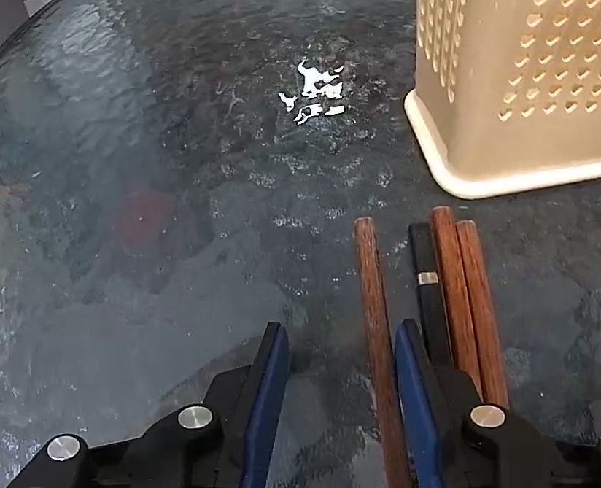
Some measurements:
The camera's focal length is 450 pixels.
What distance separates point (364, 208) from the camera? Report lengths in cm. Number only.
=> 16.1
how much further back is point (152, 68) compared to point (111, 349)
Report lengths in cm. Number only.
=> 8.9
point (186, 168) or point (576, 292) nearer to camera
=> point (576, 292)
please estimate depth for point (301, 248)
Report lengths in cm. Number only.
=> 15.4
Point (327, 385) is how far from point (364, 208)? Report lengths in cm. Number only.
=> 6.6
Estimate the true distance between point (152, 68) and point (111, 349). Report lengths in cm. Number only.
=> 16.1
